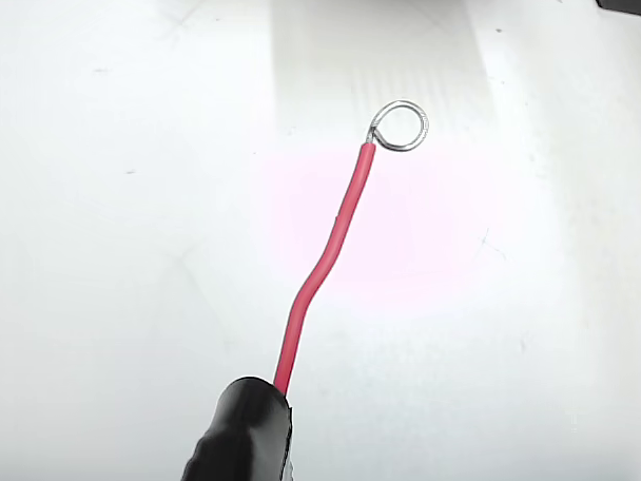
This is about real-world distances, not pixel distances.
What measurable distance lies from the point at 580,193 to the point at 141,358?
0.579 feet

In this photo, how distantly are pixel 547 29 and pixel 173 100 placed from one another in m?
0.173

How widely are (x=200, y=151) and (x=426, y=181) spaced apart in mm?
86

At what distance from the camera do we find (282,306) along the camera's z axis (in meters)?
0.246

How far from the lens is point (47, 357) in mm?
234

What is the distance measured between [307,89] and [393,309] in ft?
0.323

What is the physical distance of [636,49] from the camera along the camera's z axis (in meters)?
0.310

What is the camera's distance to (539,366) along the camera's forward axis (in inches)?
9.43

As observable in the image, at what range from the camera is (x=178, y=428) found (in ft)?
0.741

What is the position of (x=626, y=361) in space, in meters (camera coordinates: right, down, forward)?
(0.111, 0.044, 0.241)

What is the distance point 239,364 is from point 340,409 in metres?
0.036

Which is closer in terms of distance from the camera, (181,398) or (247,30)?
(181,398)

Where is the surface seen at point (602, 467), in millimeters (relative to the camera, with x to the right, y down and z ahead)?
(97, 79, 223)

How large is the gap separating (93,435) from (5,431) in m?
0.034

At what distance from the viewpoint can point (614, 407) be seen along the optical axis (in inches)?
9.17

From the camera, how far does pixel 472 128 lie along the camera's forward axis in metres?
0.283

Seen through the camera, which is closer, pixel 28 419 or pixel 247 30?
pixel 28 419

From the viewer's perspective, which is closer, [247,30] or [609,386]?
[609,386]

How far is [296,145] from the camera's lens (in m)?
0.275

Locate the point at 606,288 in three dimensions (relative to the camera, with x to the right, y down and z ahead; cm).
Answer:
(10.7, 1.8, 25.3)

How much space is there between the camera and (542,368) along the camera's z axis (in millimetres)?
239
